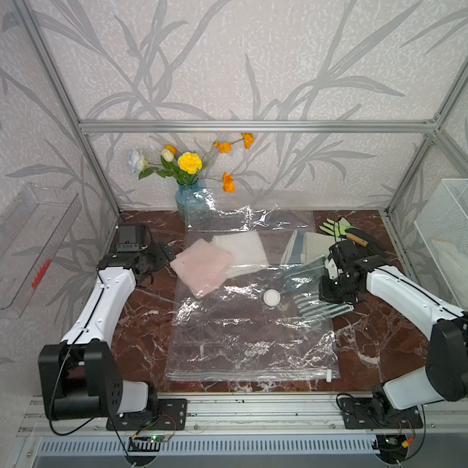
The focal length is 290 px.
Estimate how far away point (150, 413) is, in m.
0.687
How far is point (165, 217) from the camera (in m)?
1.217
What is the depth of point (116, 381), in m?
0.461
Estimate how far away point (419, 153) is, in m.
1.036
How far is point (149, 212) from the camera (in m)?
1.243
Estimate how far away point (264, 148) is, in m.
1.053
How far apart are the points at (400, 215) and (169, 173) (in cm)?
95.9
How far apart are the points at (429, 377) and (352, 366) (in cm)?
37.7
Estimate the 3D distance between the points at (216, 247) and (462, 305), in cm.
75.3
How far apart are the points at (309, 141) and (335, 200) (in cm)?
32.9
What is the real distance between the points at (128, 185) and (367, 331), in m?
1.032
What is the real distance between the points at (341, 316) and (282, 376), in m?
0.273
